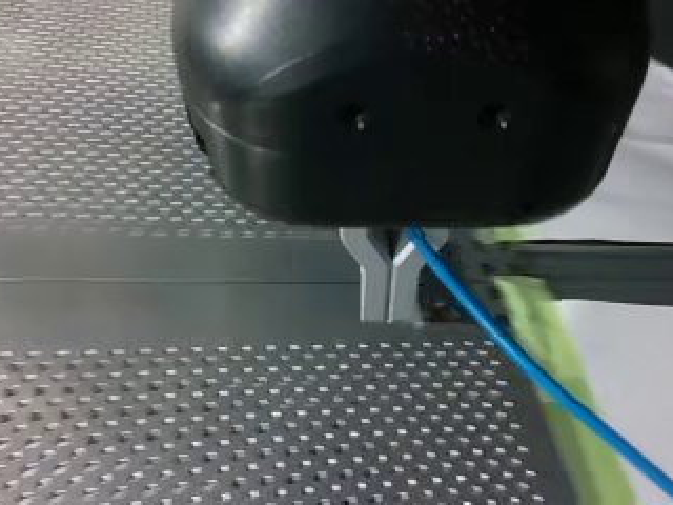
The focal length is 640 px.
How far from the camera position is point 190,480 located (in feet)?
1.48

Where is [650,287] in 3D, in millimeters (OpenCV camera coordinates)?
(328, 36, 667)

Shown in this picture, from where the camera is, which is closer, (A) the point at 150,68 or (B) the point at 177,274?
(B) the point at 177,274

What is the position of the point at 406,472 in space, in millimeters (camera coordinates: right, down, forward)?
(54, 168, 483)

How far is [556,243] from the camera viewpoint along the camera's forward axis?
0.68 metres

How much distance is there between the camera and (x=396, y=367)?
1.776 ft

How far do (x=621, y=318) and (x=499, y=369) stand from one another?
15.8 centimetres

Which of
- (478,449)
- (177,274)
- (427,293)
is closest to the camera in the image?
(478,449)

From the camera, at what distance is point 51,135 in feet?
2.08

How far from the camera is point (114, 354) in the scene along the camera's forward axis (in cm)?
50.2

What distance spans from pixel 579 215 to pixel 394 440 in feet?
1.20

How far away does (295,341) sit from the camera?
53.8 cm

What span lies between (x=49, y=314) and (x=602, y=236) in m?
0.56

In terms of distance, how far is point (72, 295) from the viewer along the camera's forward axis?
525 millimetres

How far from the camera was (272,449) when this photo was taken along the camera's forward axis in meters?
0.48

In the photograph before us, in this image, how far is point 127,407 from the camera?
47.5 centimetres

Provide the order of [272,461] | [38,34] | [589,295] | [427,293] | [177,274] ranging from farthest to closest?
[38,34], [589,295], [427,293], [177,274], [272,461]

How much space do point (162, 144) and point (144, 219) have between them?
10.4 centimetres

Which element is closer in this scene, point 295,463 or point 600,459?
point 295,463

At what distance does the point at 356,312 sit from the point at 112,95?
35.6 cm

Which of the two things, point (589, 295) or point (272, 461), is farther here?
point (589, 295)

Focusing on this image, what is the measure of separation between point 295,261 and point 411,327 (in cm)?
12.2

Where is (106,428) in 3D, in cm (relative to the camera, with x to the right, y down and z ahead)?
(-16.7, 12.7, 46.2)
